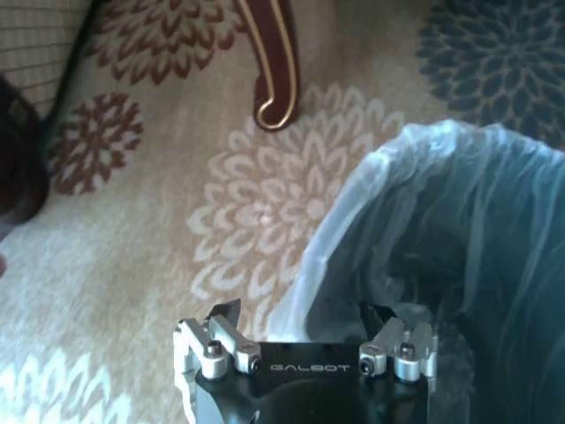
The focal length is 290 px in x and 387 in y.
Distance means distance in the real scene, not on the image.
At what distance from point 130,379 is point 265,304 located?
0.218 metres

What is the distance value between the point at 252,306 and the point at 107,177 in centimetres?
38.1

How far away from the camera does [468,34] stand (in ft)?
1.938

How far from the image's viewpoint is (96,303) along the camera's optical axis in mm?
479

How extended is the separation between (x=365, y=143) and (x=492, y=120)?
0.742ft

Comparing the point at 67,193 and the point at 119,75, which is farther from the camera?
the point at 119,75

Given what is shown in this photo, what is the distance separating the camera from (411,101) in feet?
1.808

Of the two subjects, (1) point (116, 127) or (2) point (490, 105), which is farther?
(1) point (116, 127)

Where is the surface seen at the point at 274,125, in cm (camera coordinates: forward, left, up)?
(56.0, 2.4, 13.1)

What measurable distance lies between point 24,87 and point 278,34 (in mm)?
514

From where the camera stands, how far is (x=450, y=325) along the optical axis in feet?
1.270

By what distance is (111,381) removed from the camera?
1.401 feet

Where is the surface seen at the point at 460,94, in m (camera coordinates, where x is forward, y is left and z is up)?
(0.540, -0.329, 0.172)

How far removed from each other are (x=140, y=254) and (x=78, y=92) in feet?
1.385

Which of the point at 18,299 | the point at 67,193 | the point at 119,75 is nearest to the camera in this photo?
the point at 18,299

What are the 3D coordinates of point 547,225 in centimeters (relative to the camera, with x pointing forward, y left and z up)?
(22.0, -20.2, -0.6)

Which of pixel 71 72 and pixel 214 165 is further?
pixel 71 72

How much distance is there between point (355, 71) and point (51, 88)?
0.653 m

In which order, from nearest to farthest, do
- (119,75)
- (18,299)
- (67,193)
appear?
(18,299), (67,193), (119,75)

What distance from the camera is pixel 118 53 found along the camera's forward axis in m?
0.732

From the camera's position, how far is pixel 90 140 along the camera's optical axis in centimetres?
62.9

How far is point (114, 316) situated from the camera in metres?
0.466

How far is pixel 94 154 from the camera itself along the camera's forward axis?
2.009 ft
